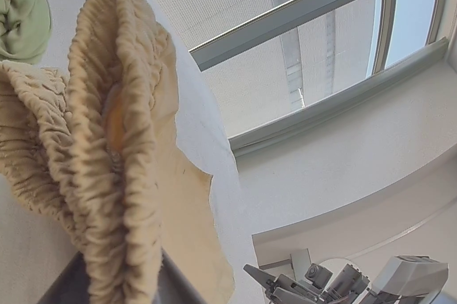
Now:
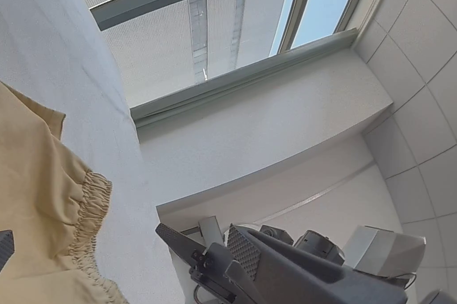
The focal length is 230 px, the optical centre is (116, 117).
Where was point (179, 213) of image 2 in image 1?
[273, 244]
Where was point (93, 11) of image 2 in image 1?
[193, 53]
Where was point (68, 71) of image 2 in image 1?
[195, 128]
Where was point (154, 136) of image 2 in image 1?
[253, 165]
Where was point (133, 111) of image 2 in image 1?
[232, 142]
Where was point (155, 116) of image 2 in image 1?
[254, 146]
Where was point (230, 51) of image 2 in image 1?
[326, 76]
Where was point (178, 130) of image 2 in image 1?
[275, 159]
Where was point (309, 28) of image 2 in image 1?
[402, 43]
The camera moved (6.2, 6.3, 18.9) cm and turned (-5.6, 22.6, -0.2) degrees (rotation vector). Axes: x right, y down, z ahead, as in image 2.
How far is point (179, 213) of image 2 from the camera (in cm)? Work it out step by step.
Match in image 1: (273, 244)
Lens distortion: too large to triangulate
Estimated depth ≈ 224.0 cm
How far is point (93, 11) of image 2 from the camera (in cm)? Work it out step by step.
Match in image 1: (193, 53)
Lens distortion: too large to triangulate
Estimated depth ≈ 129.5 cm
